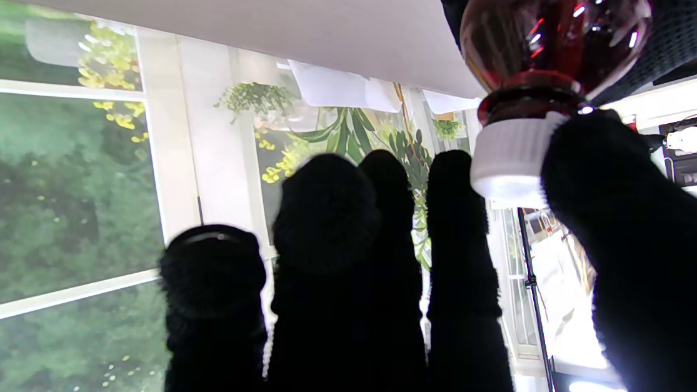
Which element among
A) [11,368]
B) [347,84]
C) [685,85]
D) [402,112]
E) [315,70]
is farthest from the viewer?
[685,85]

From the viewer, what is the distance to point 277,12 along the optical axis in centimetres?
42.2

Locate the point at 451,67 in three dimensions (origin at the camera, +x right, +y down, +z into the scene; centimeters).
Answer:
(20.7, -25.9, 68.8)

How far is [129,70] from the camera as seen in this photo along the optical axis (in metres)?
0.404

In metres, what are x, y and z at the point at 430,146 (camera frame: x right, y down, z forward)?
(0.219, -0.132, 0.908)

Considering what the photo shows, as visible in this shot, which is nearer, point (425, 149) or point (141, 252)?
point (141, 252)

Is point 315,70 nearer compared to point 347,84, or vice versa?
point 315,70

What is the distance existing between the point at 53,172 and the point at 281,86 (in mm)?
307

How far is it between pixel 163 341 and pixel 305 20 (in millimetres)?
432

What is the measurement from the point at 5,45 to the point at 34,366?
307mm

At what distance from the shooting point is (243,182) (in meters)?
0.492

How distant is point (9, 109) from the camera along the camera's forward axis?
33.2cm

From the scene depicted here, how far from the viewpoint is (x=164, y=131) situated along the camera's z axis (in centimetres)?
42.5

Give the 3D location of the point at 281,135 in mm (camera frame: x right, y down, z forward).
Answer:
(-103, -94, 538)

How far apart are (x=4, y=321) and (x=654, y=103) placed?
2110 millimetres

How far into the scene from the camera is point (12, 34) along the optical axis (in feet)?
1.109

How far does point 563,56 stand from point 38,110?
0.447 m

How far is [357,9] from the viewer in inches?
17.33

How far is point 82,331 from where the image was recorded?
0.354m

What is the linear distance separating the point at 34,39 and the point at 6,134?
100 mm

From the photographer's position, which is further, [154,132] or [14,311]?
[154,132]

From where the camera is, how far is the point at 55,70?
0.359m

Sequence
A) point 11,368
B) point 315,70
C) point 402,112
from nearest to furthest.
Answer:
1. point 11,368
2. point 315,70
3. point 402,112
